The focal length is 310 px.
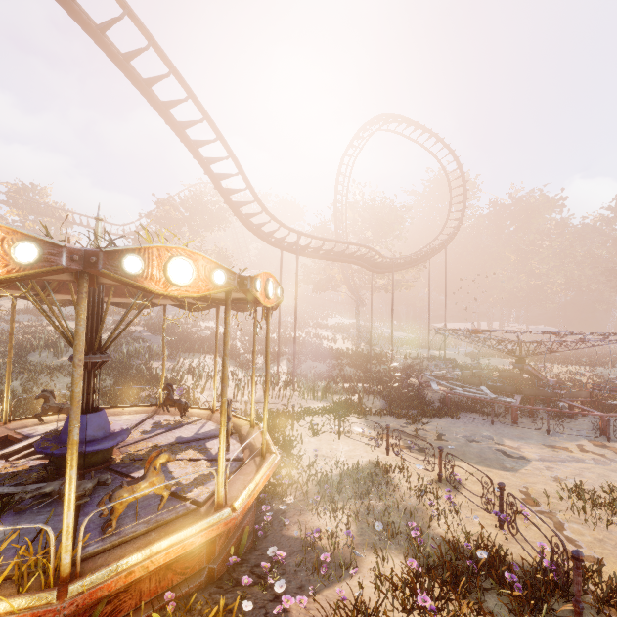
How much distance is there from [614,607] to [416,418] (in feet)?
28.9

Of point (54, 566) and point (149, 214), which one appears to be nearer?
point (54, 566)

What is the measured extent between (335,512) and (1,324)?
31954mm

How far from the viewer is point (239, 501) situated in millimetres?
4902

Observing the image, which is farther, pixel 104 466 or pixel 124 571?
pixel 104 466

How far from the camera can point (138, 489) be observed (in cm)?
441

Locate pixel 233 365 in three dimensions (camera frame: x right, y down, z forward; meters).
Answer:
(-6.24, 4.71, 25.99)

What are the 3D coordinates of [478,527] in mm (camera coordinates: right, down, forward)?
(3600, 4634, 6591)

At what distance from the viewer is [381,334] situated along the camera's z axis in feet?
164

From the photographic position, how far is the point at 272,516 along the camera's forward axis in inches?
294

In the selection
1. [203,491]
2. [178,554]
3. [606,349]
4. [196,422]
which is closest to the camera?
[178,554]

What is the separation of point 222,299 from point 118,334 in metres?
2.39

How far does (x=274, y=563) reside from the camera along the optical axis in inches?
228

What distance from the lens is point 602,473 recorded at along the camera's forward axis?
9205 mm

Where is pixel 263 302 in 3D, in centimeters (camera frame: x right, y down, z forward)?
(-81, -10, 563)

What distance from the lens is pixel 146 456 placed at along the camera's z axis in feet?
22.1

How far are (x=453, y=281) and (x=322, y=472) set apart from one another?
7511 cm

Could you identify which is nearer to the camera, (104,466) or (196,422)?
(104,466)

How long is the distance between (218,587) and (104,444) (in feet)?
11.0

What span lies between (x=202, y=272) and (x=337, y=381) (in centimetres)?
1871

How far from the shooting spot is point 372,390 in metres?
20.6

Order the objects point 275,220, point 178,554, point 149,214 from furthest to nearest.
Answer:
1. point 149,214
2. point 275,220
3. point 178,554

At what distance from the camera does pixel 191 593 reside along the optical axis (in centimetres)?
458
